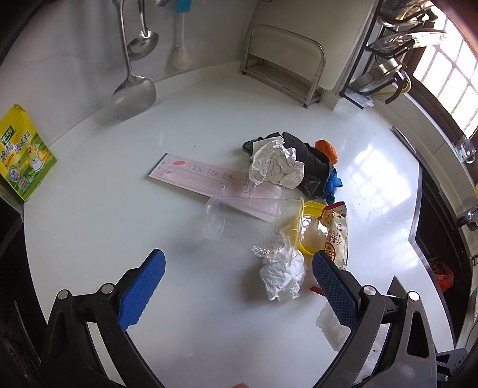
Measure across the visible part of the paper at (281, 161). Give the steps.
Actual span: about 6.6 cm
Edge pixels: (251, 158), (304, 164)
Span in the image = sqrt((304 - 251)^2 + (164 - 158)^2) = 53 px
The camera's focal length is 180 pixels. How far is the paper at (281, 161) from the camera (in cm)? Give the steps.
Depth = focal length * actual span / span in the image = 180 * 6.6 / 53 = 22.4 cm
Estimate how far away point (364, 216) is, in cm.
25.7
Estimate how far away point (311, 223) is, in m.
0.23
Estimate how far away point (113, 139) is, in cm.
27.6
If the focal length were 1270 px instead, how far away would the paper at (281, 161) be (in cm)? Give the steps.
Depth = focal length * actual span / span in the image = 1270 * 6.6 / 53 = 158.2 cm
